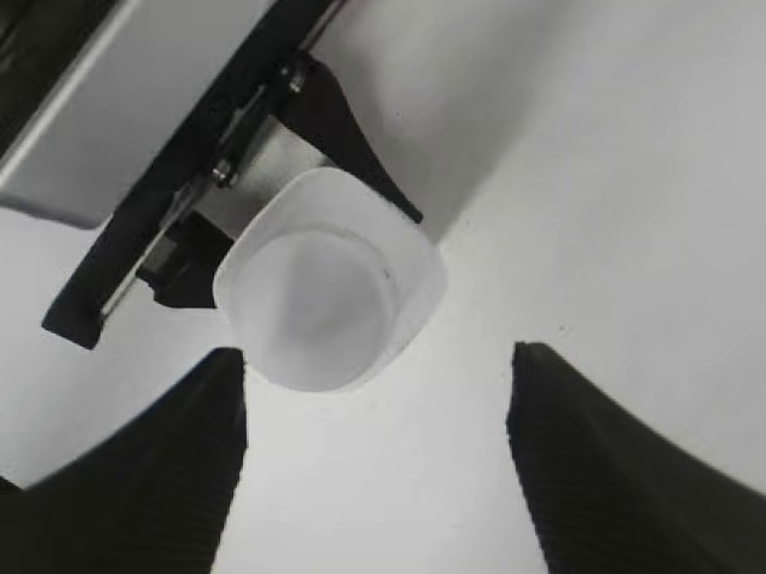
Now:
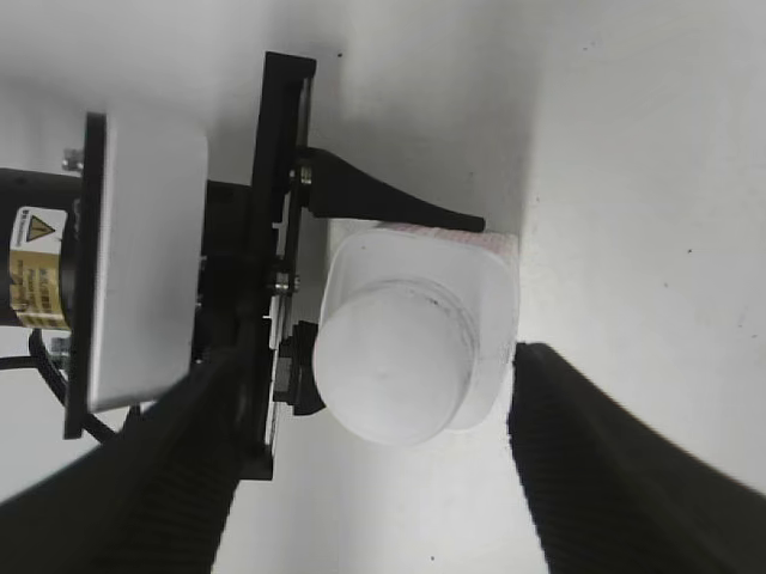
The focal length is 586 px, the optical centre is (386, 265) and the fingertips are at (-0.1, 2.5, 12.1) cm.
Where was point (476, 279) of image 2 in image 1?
[419, 268]
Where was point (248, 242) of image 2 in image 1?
[209, 110]
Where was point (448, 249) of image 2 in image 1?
[407, 229]
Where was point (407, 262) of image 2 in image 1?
[365, 222]
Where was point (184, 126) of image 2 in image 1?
out of view
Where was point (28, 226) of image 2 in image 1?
out of view
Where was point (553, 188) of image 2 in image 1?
[485, 222]
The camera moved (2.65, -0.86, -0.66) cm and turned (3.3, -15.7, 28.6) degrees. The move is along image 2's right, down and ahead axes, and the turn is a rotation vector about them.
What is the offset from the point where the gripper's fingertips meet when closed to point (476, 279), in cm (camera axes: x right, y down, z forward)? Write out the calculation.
In image 1: (419, 268)
Lens distortion: small
Corrected for the turn = (419, 268) rotated by (-3.3, 15.7, -28.6) degrees = (586, 244)
Shift in x = 586 - 476 = 110 px
Pixels from centre = 586 - 386 = 200 px
Depth = (focal length × move right - pixels from centre × move ahead) / shift = (586 × 2.65 - 200 × (-0.66)) / 110 = (1552.9 - (-132)) / 110 = 1684.9 / 110 = 15.3 cm
Right of the camera = (x - centre x) × depth / focal length = (476 - 386) × 15.3 / 586 = 2.3 cm
Down from the camera = (y - centre y) × depth / focal length = (279 - 265) × 15.3 / 586 = 0.4 cm
From the fingertips = (right, down, depth) - fingertips = (2.3, 0.4, 15.3) - (-0.1, 2.5, 12.1) = (2.4, -2.1, 3.2) cm
Is that point where the fingertips would close? no
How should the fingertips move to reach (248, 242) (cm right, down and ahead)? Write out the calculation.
In image 1: (209, 110)
Lens distortion: small
Corrected for the turn = (209, 110) rotated by (-3.3, 15.7, -28.6) degrees = (329, 211)
Shift in x = 329 - 248 = 81 px
Pixels from centre = 329 - 386 = -57 px
Depth = (focal length × move right - pixels from centre × move ahead) / shift = (586 × 2.65 - (-57) × (-0.66)) / 81 = (1552.9 - 37.62) / 81 = 1515.28 / 81 = 18.7 cm
Right of the camera = (x - centre x) × depth / focal length = (248 - 386) × 18.7 / 586 = -4.4 cm
Down from the camera = (y - centre y) × depth / focal length = (242 - 265) × 18.7 / 586 = -0.7 cm
From the fingertips = (right, down, depth) - fingertips = (-4.4, -0.7, 18.7) - (-0.1, 2.5, 12.1) = (-4.3, -3.2, 6.6) cm
Is that point where the fingertips would close? no
